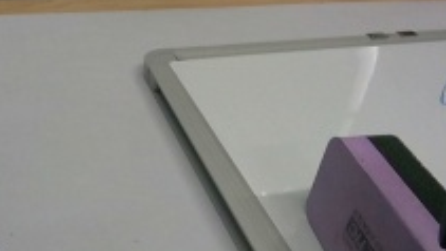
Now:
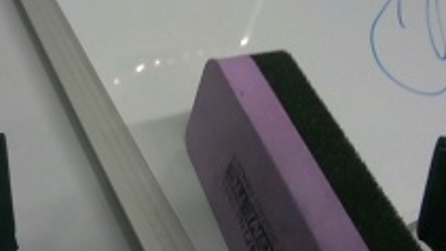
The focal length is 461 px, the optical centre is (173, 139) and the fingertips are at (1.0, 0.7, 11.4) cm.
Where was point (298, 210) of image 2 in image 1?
[416, 239]
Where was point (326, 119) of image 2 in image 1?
[432, 181]
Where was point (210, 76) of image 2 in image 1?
[333, 150]
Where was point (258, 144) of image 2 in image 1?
[378, 194]
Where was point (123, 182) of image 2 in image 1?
[256, 236]
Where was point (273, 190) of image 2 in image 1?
[392, 230]
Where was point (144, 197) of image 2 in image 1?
[275, 249]
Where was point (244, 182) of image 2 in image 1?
[364, 230]
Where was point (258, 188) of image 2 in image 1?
[378, 232]
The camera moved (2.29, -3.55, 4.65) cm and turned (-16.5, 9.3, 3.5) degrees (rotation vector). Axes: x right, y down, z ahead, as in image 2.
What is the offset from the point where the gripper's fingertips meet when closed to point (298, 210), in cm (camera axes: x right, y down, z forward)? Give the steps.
Match in image 1: (416, 239)
Lens distortion: small
Without the rotation = (416, 239) rotated by (16.5, -9.3, -3.5) degrees = (325, 91)
Shift in y = 91 − 210 = -119 px
Pixels from centre = 91 − 139 = -48 px
Depth = (focal length × move down − pixels from centre × move ahead) / shift = (461 × (-3.55) − (-48) × 4.65) / (-119) = (-1636.55 − (-223.2)) / (-119) = -1413.35 / (-119) = 11.9 cm
Right of the camera = (x − centre x) × depth / focal length = (298 − 173) × 11.9 / 461 = 3.2 cm
Down from the camera = (y − centre y) × depth / focal length = (210 − 139) × 11.9 / 461 = 1.8 cm
Offset = (right, down, depth) − fingertips = (3.2, 1.8, 11.9) − (1.0, 0.7, 11.4) = (2.2, 1.1, 0.5) cm
If I closed now, would that point be between the fingertips? maybe
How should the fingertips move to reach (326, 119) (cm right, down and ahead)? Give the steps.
Match in image 1: (432, 181)
Lens distortion: small
Without the rotation = (432, 181) rotated by (16.5, -9.3, -3.5) degrees = (343, 36)
Shift in y = 36 − 119 = -83 px
Pixels from centre = 36 − 139 = -103 px
Depth = (focal length × move down − pixels from centre × move ahead) / shift = (461 × (-3.55) − (-103) × 4.65) / (-83) = (-1636.55 − (-478.95)) / (-83) = -1157.6 / (-83) = 13.9 cm
Right of the camera = (x − centre x) × depth / focal length = (326 − 173) × 13.9 / 461 = 4.6 cm
Down from the camera = (y − centre y) × depth / focal length = (119 − 139) × 13.9 / 461 = -0.6 cm
Offset = (right, down, depth) − fingertips = (4.6, -0.6, 13.9) − (1.0, 0.7, 11.4) = (3.6, -1.3, 2.5) cm
If I closed now, would that point be between the fingertips? no
